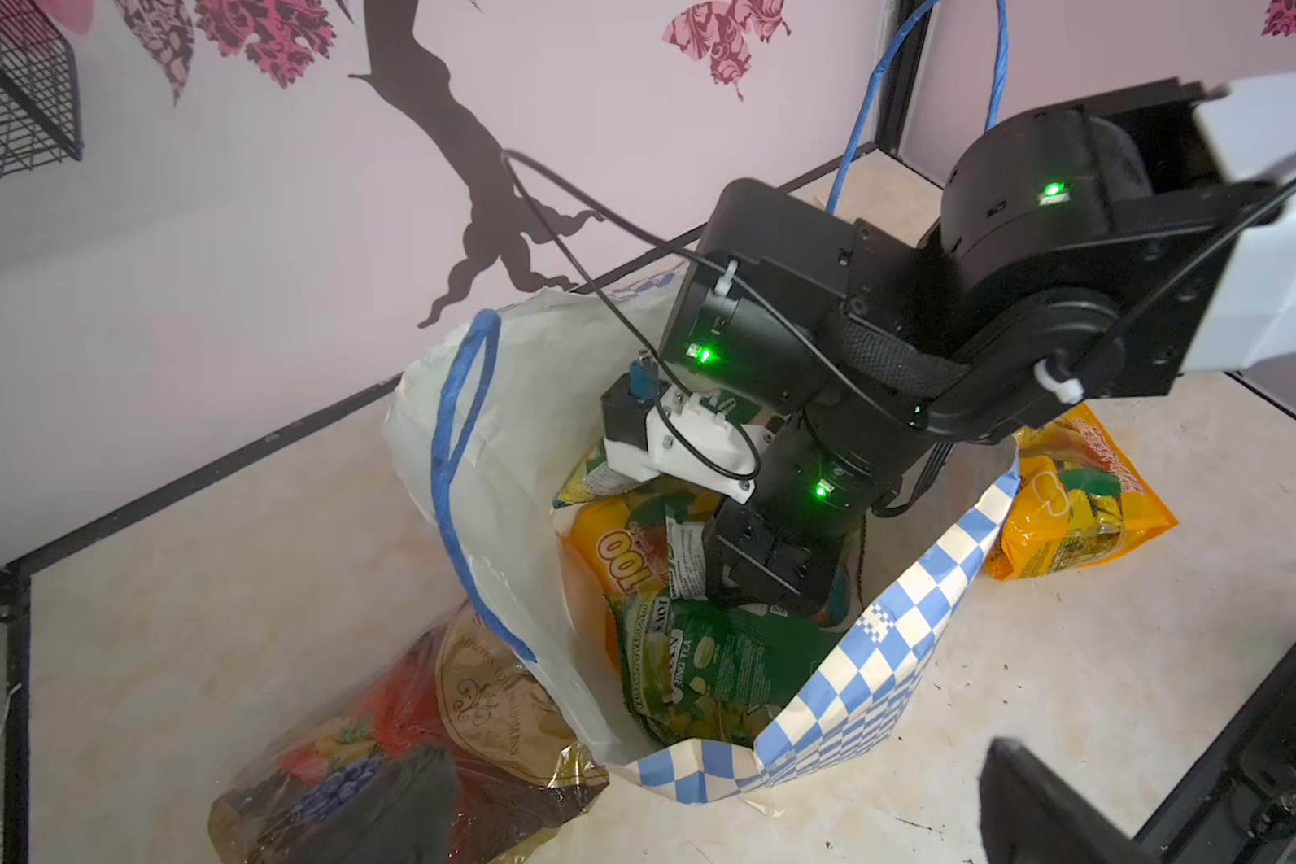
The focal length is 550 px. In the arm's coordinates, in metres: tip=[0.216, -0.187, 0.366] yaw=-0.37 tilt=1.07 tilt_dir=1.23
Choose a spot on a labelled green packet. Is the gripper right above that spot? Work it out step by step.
Labelled green packet: at (718, 665)
Going straight down, the gripper lands at: (732, 845)
Gap right in the picture ≈ -0.004 m
Gap up in the picture ≈ 0.088 m
Picture right, in the arm's axes = (cos(yaw), sin(yaw)) = (cos(-0.37), sin(-0.37)) = (0.932, -0.362)
Picture up, in the arm's axes = (-sin(yaw), cos(yaw)) = (0.362, 0.932)
Move = gap right × picture right + gap up × picture up = -0.004 × (0.932, -0.362) + 0.088 × (0.362, 0.932) = (0.028, 0.083) m
Goal = tip + move = (0.216, -0.187) + (0.028, 0.083) = (0.244, -0.104) m
Length of the move = √(0.028² + 0.083²) = 0.088 m
Lined up (within 0.02 m)? 0.088 ≥ 0.02, so no
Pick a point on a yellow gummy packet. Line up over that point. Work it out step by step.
Yellow gummy packet: at (1087, 510)
Going straight down, the gripper lands at: (732, 845)
Gap right in the picture ≈ 0.286 m
Gap up in the picture ≈ 0.204 m
Picture right, in the arm's axes = (cos(yaw), sin(yaw)) = (cos(-0.37), sin(-0.37)) = (0.932, -0.362)
Picture up, in the arm's axes = (-sin(yaw), cos(yaw)) = (0.362, 0.932)
Move = gap right × picture right + gap up × picture up = 0.286 × (0.932, -0.362) + 0.204 × (0.362, 0.932) = (0.340, 0.087) m
Goal = tip + move = (0.216, -0.187) + (0.340, 0.087) = (0.556, -0.100) m
Length of the move = √(0.340² + 0.087²) = 0.351 m
Lined up before moving (within 0.02 m)? 0.351 ≥ 0.02, so no
